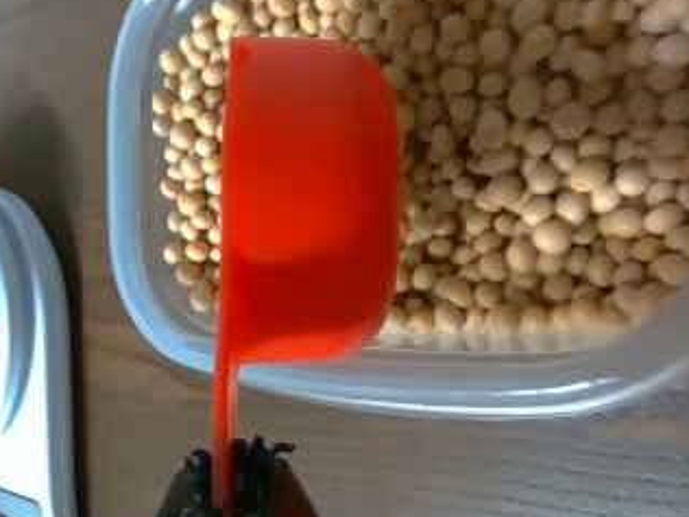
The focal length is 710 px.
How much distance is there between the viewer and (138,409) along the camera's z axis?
31.3 cm

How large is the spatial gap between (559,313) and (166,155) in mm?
115

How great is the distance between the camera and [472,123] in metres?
0.171

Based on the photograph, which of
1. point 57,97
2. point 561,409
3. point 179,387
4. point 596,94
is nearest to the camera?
point 561,409

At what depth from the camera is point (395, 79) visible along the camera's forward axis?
0.176 meters

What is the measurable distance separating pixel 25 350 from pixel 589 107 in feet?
0.896

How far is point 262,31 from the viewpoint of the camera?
19.5 cm

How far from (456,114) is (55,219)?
0.848 feet

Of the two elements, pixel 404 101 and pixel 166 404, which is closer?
pixel 404 101

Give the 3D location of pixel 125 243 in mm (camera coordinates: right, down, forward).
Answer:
(-65, -5, 202)

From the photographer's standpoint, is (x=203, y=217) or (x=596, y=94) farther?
(x=203, y=217)

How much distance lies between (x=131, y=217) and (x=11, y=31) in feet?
0.859

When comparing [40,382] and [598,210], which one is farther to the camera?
[40,382]

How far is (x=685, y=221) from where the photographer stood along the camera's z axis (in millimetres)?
150

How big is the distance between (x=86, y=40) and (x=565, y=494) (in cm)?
29.6

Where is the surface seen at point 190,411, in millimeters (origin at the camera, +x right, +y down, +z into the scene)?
(-65, 64, 291)

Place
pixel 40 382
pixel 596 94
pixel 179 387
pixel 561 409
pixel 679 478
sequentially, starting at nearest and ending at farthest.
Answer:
pixel 561 409
pixel 596 94
pixel 679 478
pixel 179 387
pixel 40 382

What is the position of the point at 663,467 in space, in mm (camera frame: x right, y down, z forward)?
(76, 51, 188)

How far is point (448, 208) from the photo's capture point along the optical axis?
17.6cm

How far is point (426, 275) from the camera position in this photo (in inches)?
7.03

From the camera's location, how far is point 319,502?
24.9cm

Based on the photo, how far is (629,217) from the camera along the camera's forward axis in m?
0.154
